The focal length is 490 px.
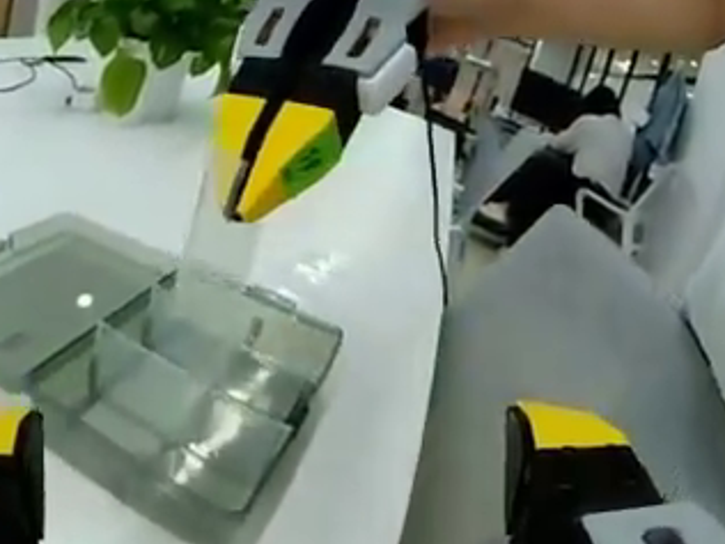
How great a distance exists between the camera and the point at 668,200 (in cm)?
229.2

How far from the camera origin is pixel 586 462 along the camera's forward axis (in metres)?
0.09

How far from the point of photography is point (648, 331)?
0.27 metres

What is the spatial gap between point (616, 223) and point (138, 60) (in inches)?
96.02

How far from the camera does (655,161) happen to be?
7.629ft

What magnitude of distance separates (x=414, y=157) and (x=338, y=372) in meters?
0.86

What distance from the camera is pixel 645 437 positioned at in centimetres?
21.2

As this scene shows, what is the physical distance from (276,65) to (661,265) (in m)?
2.65

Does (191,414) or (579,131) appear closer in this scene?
(191,414)

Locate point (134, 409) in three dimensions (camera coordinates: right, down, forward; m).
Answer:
(-0.123, 0.081, 0.243)

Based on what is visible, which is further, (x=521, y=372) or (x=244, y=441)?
(x=521, y=372)

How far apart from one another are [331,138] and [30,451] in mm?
139

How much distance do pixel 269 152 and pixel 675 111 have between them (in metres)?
2.88

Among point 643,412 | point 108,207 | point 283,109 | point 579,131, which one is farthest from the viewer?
point 579,131

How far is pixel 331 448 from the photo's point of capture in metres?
0.28

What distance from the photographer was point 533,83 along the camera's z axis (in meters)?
3.31

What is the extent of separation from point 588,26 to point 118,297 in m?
0.36

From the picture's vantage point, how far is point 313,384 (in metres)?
0.26

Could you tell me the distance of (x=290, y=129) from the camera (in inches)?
6.50

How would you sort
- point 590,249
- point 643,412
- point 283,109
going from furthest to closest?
1. point 590,249
2. point 643,412
3. point 283,109

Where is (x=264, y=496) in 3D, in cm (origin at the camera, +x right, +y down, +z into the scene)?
(-4.6, 12.0, 23.3)

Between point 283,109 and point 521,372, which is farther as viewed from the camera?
point 521,372

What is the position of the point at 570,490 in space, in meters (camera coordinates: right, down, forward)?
(0.042, 0.043, 0.081)
